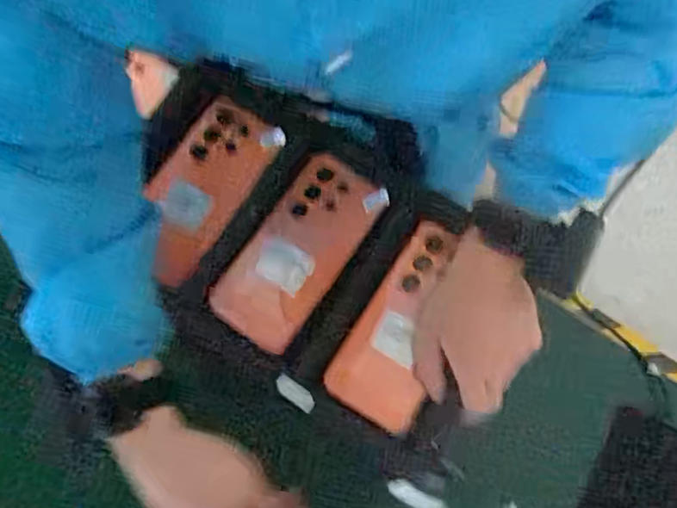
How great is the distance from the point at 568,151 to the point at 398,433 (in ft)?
0.835

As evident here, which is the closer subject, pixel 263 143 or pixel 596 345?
pixel 263 143

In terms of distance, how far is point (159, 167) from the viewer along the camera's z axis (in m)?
0.567

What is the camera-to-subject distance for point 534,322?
51.8cm

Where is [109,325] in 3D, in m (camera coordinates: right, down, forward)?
(-0.154, 0.048, 0.428)

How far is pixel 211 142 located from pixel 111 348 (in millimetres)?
227

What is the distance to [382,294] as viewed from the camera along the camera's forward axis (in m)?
0.547

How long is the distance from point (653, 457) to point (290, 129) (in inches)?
18.81

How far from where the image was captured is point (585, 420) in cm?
66.3

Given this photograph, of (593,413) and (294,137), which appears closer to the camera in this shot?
(294,137)

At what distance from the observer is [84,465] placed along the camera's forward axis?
0.787m

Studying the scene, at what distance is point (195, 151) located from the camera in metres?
0.575

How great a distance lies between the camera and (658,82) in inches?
16.14

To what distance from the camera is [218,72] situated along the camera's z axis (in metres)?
0.580

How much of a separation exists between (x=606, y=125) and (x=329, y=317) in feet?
0.857

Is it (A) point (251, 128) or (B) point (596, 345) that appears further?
(B) point (596, 345)

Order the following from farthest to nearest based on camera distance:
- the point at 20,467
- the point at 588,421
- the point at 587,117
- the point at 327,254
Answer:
the point at 20,467 > the point at 588,421 > the point at 327,254 > the point at 587,117

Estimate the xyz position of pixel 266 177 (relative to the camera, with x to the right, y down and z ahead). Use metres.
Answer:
(-0.065, -0.069, 0.576)

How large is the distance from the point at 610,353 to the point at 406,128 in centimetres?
32.4

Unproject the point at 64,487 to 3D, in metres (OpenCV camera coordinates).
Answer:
(-0.331, 0.282, 0.768)

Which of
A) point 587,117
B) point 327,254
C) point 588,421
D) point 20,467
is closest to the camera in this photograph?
point 587,117

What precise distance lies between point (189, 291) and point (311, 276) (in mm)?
106

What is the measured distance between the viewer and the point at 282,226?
1.824 feet
